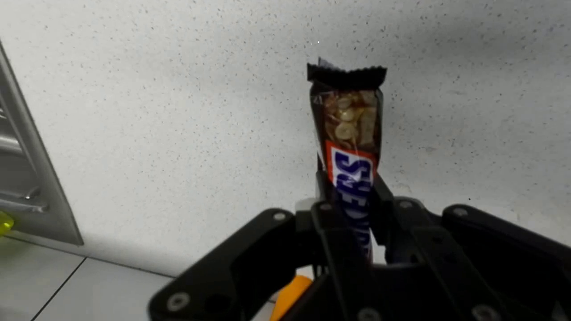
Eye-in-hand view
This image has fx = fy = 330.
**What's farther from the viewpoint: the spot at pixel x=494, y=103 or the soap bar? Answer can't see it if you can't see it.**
can't see it

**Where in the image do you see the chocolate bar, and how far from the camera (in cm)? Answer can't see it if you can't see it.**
x=347, y=120, 14.2 cm

